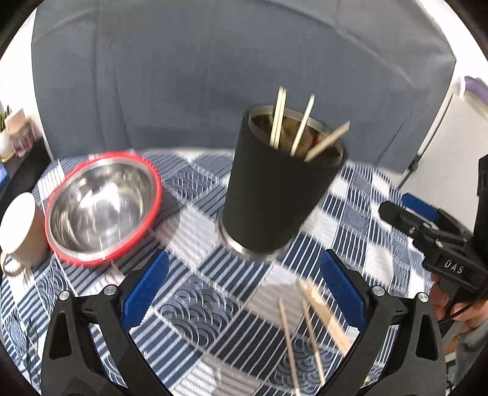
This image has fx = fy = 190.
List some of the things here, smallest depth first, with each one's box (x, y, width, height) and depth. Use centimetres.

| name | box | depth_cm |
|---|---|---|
| black cup | [219, 106, 128, 153] | 16.0 |
| wooden stick | [305, 121, 45, 41] | 17.7 |
| wooden stick | [290, 94, 24, 63] | 19.5 |
| wooden stick | [297, 279, 54, 77] | 22.3 |
| metal bowl | [45, 153, 117, 112] | 22.5 |

